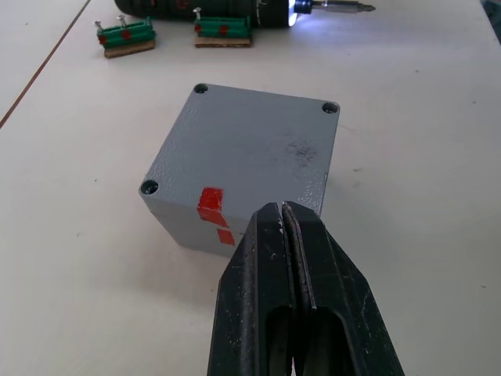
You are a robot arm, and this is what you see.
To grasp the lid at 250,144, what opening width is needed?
about 75 mm
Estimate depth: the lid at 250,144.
about 140 mm
